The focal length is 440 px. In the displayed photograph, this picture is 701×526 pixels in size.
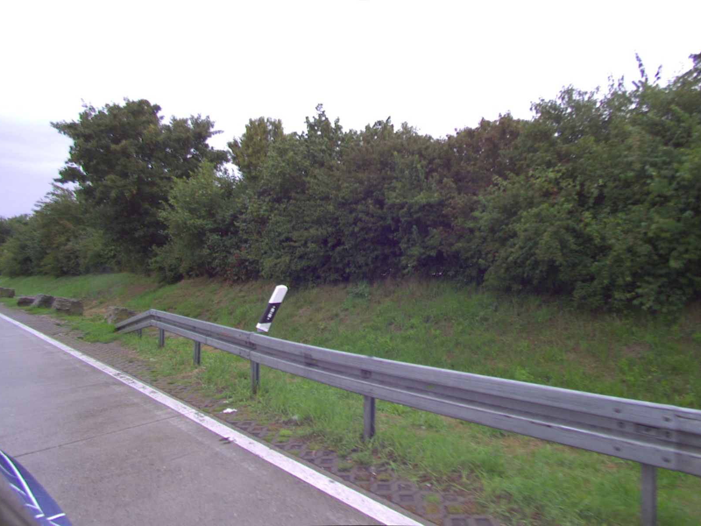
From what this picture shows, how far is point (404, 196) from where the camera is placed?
8.79 m

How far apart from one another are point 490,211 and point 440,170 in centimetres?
158

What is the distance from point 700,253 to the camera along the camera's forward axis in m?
5.10

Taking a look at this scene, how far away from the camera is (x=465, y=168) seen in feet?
28.3

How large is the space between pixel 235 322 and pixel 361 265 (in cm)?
399

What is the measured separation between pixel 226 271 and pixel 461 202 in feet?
36.1

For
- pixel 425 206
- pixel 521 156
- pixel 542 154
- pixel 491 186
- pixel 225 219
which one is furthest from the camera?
pixel 225 219

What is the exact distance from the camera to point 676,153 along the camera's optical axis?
5.35m

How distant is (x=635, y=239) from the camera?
17.4 feet

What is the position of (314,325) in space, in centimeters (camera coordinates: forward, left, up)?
(933, 75, -129)

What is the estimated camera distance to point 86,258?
26.6 metres

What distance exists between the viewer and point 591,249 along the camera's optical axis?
6.29 m

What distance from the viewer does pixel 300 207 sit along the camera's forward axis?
1142 cm

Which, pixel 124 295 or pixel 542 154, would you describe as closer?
pixel 542 154

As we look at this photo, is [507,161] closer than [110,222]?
Yes

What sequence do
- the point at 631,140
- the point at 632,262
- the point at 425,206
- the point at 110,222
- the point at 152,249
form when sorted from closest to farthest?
the point at 632,262 < the point at 631,140 < the point at 425,206 < the point at 152,249 < the point at 110,222

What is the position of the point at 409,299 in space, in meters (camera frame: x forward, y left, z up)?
(8.67, -1.18, -0.71)

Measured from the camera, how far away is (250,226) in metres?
14.2

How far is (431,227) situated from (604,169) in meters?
4.57

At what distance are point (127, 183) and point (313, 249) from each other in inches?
455

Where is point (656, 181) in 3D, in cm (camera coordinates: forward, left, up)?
(571, -410, 107)

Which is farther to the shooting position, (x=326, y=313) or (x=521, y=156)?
(x=326, y=313)

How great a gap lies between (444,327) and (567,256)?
2.36 metres
